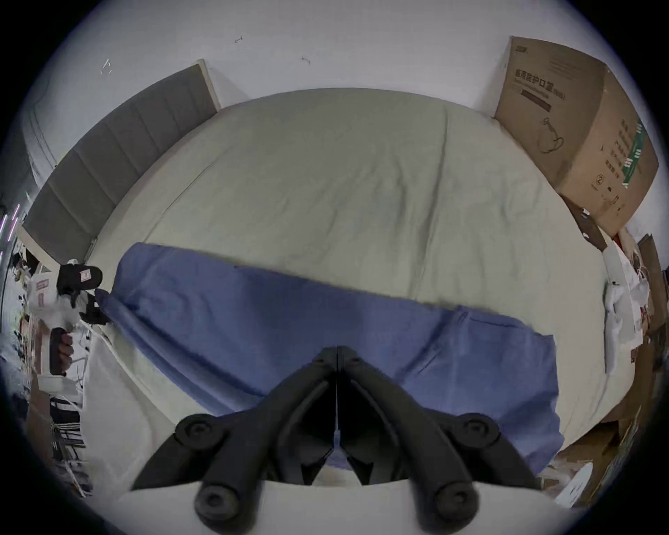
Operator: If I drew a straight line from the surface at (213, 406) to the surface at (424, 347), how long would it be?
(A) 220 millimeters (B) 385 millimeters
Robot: A
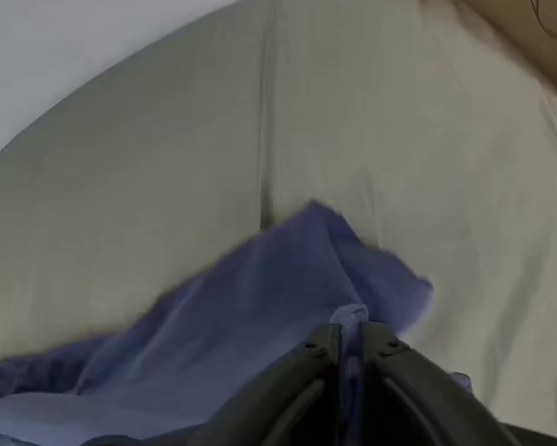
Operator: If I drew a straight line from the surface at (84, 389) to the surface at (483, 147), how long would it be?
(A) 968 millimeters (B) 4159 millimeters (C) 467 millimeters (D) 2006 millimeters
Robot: C
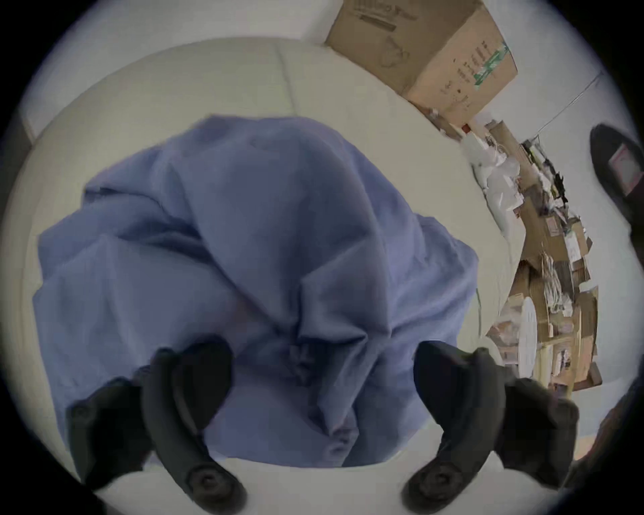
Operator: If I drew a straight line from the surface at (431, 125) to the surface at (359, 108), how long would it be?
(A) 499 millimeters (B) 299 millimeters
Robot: B
